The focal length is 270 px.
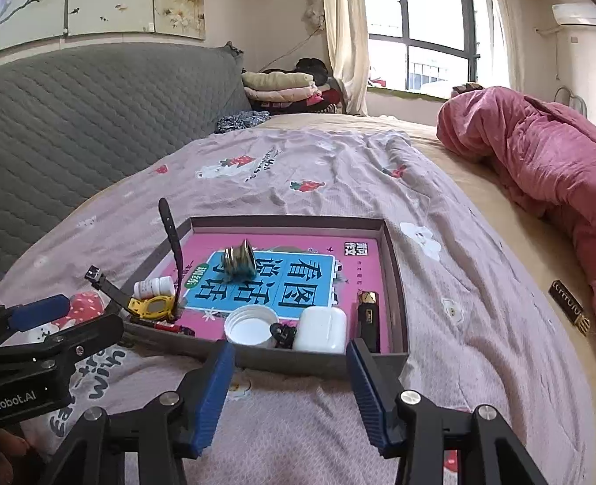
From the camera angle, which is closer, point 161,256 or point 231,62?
point 161,256

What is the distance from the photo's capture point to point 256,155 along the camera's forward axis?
2.531ft

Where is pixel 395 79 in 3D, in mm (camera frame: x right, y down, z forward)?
(1243, -2148, 2890)

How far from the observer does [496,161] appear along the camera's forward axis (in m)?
0.689

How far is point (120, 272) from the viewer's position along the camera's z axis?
1.132 ft

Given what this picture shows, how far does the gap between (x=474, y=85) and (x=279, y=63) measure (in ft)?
6.898

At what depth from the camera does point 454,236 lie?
0.362m

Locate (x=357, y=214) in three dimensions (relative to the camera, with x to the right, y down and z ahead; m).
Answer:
(0.103, -0.050, 0.464)

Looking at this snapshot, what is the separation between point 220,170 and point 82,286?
0.471 metres

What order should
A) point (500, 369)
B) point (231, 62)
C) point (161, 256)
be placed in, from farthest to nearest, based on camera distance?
1. point (231, 62)
2. point (161, 256)
3. point (500, 369)

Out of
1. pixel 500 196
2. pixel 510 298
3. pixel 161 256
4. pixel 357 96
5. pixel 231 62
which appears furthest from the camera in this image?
pixel 357 96

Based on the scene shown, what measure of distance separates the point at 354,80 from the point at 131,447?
2.763 metres

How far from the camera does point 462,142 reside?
30.54 inches

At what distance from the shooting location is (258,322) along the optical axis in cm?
24.8

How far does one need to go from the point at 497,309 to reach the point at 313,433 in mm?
246

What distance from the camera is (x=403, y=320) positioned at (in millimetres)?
217

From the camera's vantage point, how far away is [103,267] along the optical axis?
0.350 m

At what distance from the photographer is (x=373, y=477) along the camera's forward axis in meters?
0.129

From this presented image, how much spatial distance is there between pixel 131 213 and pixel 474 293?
63.5 cm

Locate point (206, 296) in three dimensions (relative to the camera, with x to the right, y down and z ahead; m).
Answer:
(-0.105, 0.060, 0.293)

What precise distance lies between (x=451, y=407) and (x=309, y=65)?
2937 millimetres

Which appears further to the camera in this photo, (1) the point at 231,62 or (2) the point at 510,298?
(1) the point at 231,62

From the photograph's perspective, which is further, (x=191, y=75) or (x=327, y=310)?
(x=191, y=75)
